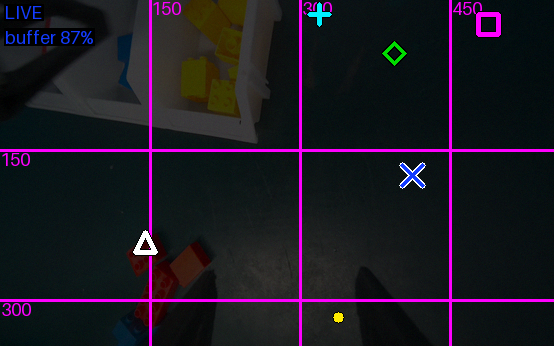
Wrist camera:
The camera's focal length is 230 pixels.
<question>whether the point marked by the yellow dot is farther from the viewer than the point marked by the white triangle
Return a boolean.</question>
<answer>false</answer>
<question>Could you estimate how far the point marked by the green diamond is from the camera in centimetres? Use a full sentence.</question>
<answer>From where the picture was taken, the point marked by the green diamond is about 24.3 centimeters away.</answer>
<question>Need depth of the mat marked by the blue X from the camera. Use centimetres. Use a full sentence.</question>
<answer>The depth at the mat marked by the blue X is 24.0 centimeters.</answer>
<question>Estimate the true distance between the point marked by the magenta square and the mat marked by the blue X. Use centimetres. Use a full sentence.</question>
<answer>The real-world distance between the point marked by the magenta square and the mat marked by the blue X is approximately 15.9 centimeters.</answer>
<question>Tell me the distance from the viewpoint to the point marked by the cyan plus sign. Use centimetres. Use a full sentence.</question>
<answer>Seen from the camera, the point marked by the cyan plus sign lies at a depth of 26.2 centimeters.</answer>
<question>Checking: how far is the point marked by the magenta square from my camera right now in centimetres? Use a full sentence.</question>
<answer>From the look of it, the point marked by the magenta square is 22.2 centimeters from the camera.</answer>
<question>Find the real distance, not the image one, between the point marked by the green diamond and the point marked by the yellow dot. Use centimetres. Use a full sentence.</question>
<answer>Measured point to point, the point marked by the green diamond and the point marked by the yellow dot are 27.5 centimeters apart.</answer>
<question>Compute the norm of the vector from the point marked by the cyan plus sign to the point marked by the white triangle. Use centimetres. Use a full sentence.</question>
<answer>The vector from the point marked by the cyan plus sign to the point marked by the white triangle has a length of 33.9 centimeters.</answer>
